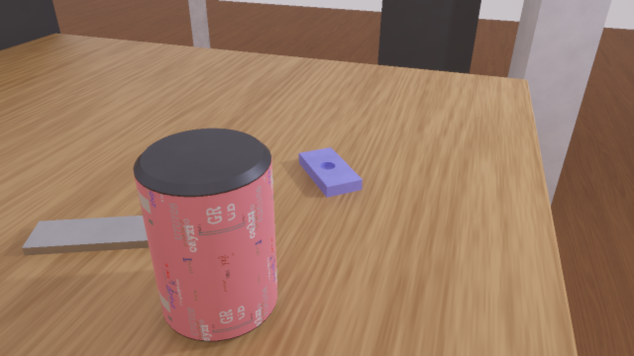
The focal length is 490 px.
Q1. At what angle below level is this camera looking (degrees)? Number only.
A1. 30

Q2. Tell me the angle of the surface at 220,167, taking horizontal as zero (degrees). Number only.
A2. 0

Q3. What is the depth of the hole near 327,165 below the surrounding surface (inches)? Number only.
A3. 0.2

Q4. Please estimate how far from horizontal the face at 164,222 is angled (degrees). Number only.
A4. 90

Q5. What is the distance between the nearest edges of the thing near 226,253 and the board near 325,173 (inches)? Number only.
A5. 4.3

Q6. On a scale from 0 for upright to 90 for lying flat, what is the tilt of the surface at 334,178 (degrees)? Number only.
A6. 90

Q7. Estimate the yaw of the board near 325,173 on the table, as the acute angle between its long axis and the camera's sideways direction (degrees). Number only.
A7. 67

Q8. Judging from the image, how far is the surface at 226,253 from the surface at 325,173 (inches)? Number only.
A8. 8.0

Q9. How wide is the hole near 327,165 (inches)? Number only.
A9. 0.6

